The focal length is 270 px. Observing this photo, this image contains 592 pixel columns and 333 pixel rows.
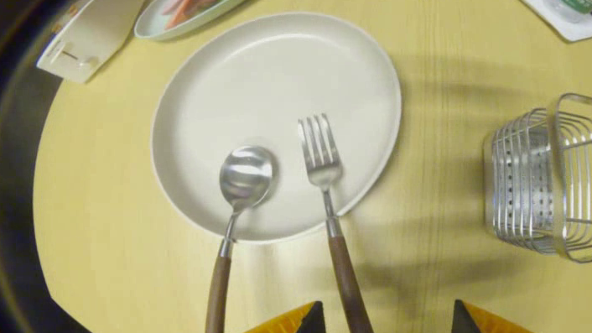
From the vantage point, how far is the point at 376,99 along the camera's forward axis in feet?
0.68

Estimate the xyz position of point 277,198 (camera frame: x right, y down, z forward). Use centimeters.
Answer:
(-1.5, 2.7, 21.2)

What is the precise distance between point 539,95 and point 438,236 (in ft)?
0.63

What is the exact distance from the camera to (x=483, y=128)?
7.44 inches

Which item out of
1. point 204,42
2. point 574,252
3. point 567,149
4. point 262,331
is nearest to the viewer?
point 262,331

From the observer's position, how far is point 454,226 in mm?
178

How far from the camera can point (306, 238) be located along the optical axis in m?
0.21

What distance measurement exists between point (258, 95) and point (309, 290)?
0.19 m

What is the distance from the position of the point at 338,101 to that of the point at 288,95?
0.143ft

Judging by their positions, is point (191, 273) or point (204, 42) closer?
point (191, 273)

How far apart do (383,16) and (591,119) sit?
0.26m

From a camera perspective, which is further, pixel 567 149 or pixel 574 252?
pixel 567 149

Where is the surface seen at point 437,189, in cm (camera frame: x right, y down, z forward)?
(10.7, 1.8, 18.9)

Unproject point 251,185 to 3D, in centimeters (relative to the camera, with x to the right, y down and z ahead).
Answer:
(-3.5, 1.6, 21.3)

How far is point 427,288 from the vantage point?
0.17m

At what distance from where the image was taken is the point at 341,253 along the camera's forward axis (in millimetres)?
160

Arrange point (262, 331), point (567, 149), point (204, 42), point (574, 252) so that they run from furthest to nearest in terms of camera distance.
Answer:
point (204, 42) → point (567, 149) → point (574, 252) → point (262, 331)

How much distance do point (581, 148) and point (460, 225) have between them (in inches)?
6.50

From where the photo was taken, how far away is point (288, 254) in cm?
20.8

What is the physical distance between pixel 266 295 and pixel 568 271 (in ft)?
0.91

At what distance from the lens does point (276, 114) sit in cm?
22.9

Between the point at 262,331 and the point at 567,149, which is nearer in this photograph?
the point at 262,331

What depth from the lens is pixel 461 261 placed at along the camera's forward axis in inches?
6.65
